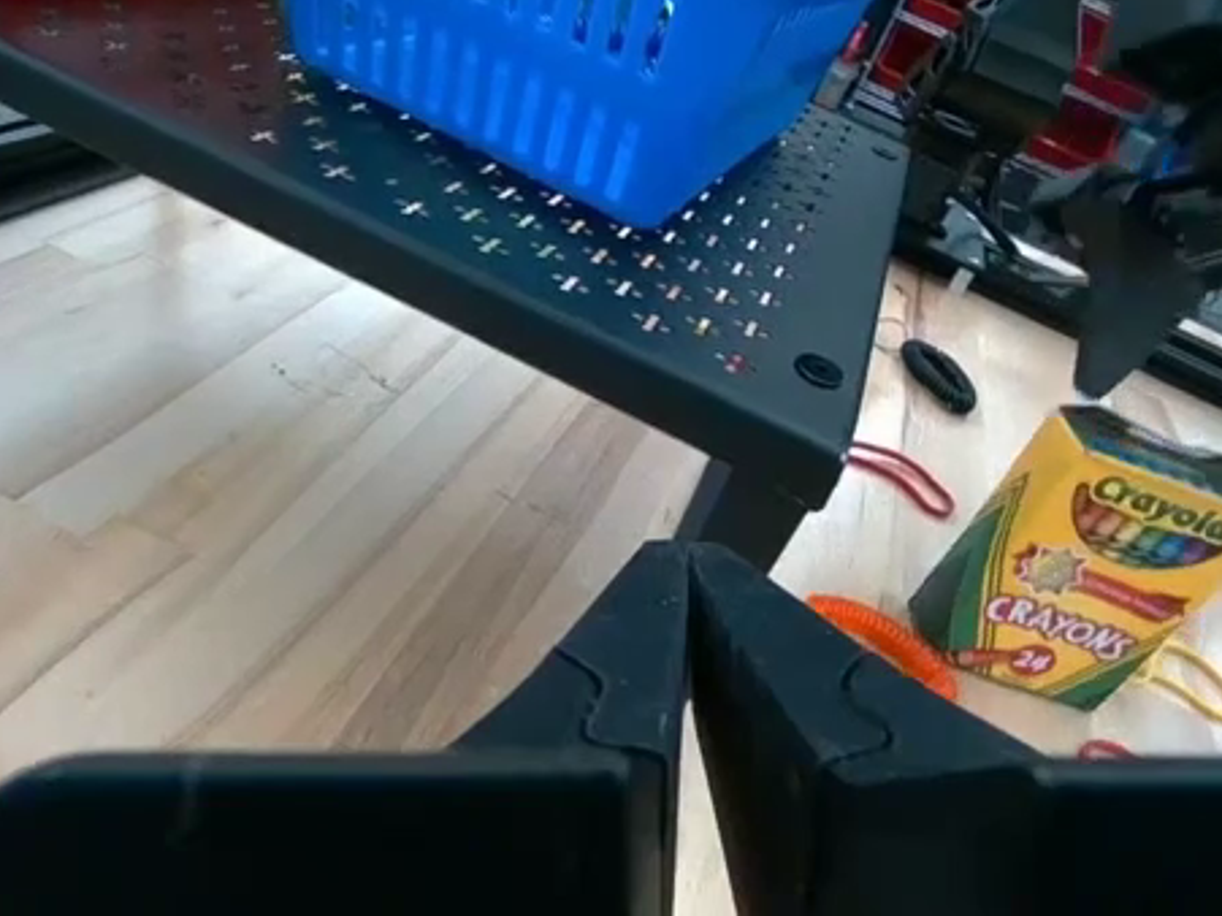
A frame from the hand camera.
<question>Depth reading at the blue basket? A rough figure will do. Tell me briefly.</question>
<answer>Roughly 6 inches from the viewpoint.</answer>
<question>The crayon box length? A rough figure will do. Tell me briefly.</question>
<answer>Around 4 inches, longest side.</answer>
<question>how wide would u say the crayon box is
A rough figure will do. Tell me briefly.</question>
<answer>Close to 3 inches.</answer>
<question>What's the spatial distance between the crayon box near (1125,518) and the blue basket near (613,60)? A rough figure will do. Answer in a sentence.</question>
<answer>I'd say 9 inches.</answer>
